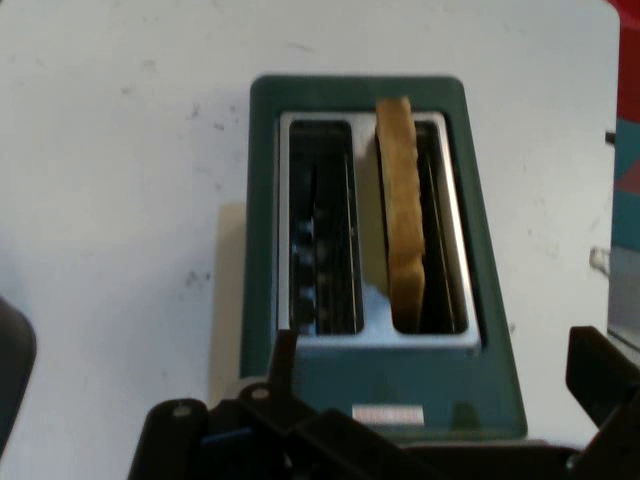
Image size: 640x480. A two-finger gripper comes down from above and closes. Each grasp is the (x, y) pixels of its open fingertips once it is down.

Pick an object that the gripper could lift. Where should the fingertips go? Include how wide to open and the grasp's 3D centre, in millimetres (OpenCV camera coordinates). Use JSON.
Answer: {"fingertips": [[354, 201], [431, 196]], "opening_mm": 37, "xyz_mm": [35, -20, 291]}

